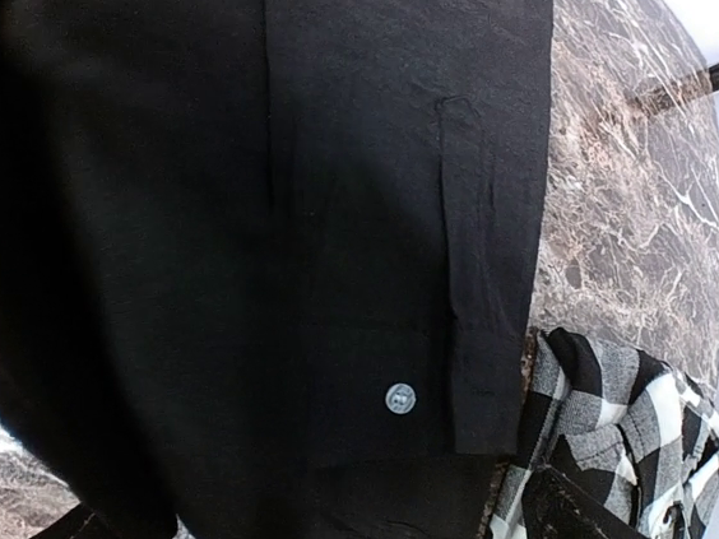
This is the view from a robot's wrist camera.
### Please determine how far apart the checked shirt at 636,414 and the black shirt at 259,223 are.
The distance is about 21 centimetres.

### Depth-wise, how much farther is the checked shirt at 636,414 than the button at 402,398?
by 3 centimetres

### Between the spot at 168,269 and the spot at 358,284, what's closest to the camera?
the spot at 168,269

